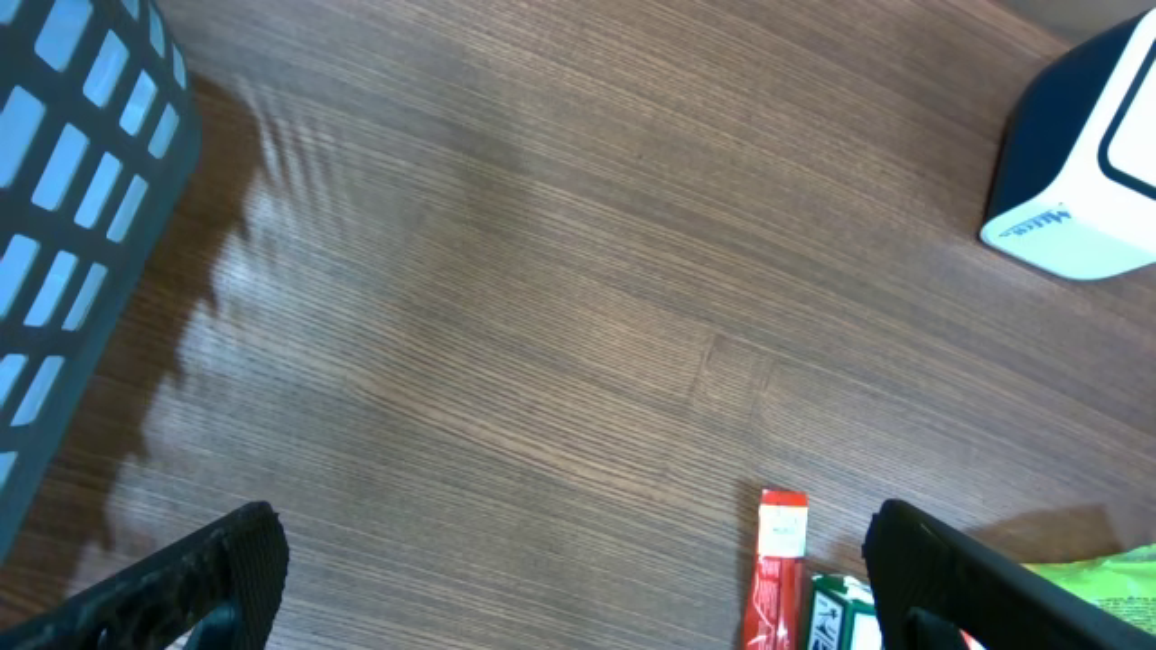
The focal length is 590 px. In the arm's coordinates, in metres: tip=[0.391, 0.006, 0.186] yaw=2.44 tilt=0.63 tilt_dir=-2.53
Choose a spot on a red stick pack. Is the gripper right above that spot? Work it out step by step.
Red stick pack: at (777, 584)
Spot straight below the gripper: (502, 454)
Offset right in the picture ≈ 0.141 m
Offset up in the picture ≈ -0.066 m
Picture right, in the arm's axes = (cos(yaw), sin(yaw)) = (cos(2.44), sin(2.44)) = (-0.764, 0.645)
Picture up, in the arm's axes = (-sin(yaw), cos(yaw)) = (-0.645, -0.764)
Move = offset right × picture right + offset up × picture up = 0.141 × (-0.764, 0.645) + (-0.066) × (-0.645, -0.764) = (-0.065, 0.141) m
Target = tip + move = (0.391, 0.006) + (-0.065, 0.141) = (0.326, 0.147) m
Distance to move = √((-0.065)² + 0.141²) = 0.155 m
Lined up (within 0.02 m)? 0.155 ≥ 0.02, so no
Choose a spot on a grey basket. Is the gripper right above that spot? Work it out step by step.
Grey basket: at (98, 116)
Spot straight below the gripper: (502, 454)
Offset right in the picture ≈ -0.140 m
Offset up in the picture ≈ 0.115 m
Picture right, in the arm's axes = (cos(yaw), sin(yaw)) = (cos(2.44), sin(2.44)) = (-0.764, 0.645)
Picture up, in the arm's axes = (-sin(yaw), cos(yaw)) = (-0.645, -0.764)
Move = offset right × picture right + offset up × picture up = -0.140 × (-0.764, 0.645) + 0.115 × (-0.645, -0.764) = (0.033, -0.178) m
Target = tip + move = (0.391, 0.006) + (0.033, -0.178) = (0.424, -0.172) m
Distance to move = √(0.033² + (-0.178)²) = 0.181 m
Lined up (within 0.02 m)? 0.181 ≥ 0.02, so no
